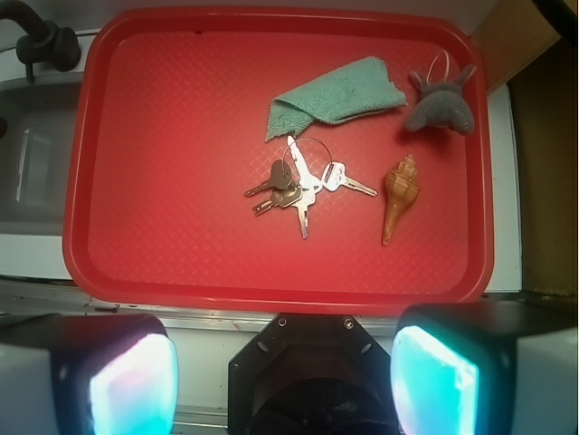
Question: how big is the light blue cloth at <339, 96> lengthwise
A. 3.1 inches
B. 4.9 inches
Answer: B

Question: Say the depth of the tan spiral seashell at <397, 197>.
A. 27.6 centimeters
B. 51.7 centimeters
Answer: A

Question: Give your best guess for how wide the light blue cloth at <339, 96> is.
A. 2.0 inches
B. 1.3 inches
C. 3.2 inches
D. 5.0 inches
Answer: A

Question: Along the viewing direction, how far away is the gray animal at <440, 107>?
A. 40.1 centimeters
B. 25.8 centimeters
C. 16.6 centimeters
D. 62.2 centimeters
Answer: B

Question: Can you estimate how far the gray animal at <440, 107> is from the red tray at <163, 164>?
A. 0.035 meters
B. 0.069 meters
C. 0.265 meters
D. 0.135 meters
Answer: C

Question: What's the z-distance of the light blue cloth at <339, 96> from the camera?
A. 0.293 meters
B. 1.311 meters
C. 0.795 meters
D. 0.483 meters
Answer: A

